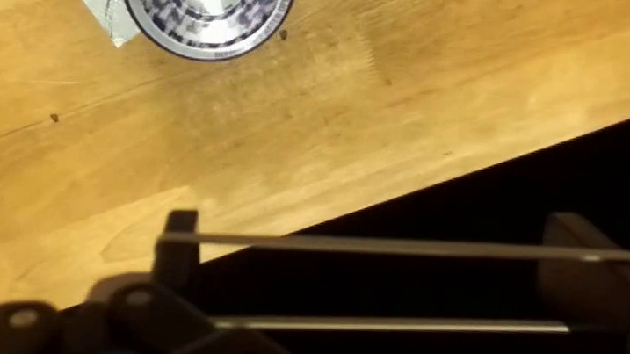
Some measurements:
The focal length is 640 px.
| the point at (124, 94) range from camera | 39.8 cm |
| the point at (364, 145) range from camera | 45.4 cm |
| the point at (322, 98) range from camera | 42.8 cm |
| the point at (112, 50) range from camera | 38.1 cm |
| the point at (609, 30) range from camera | 44.0 cm |
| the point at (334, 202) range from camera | 47.8 cm |
